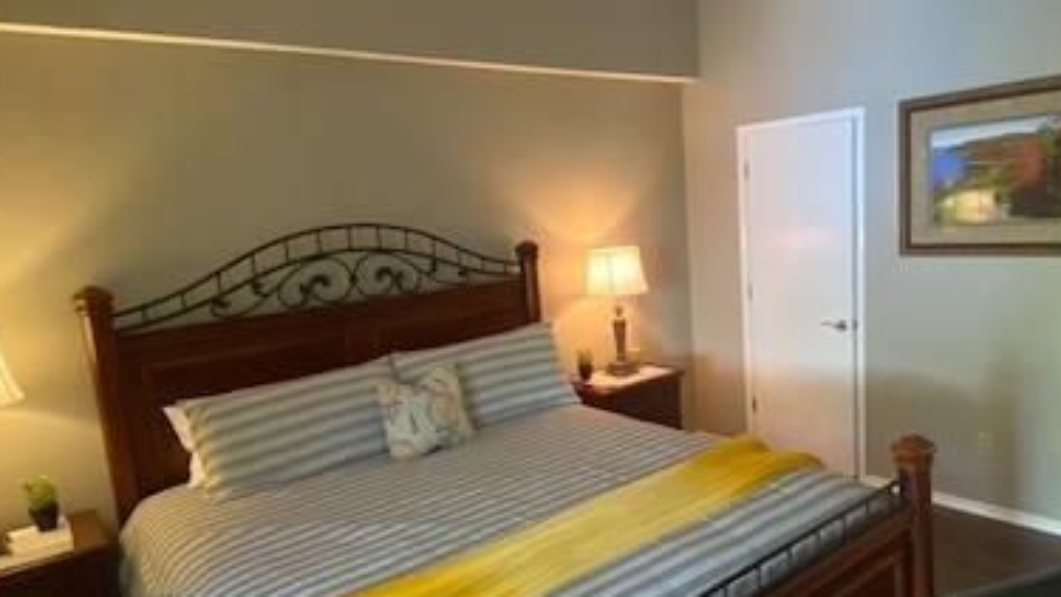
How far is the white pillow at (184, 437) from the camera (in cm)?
275.8
